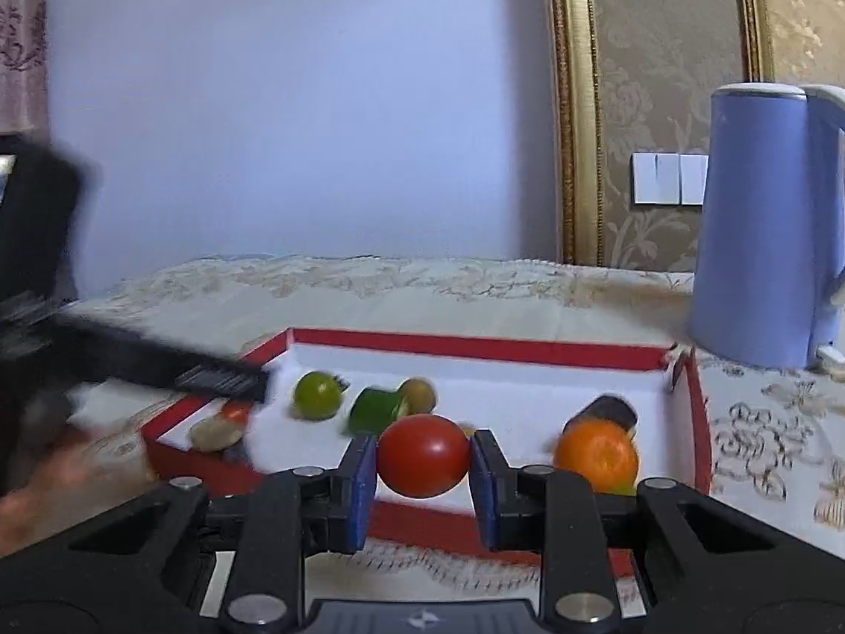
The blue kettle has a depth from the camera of 0.38 m.
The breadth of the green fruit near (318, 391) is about 0.03 m.
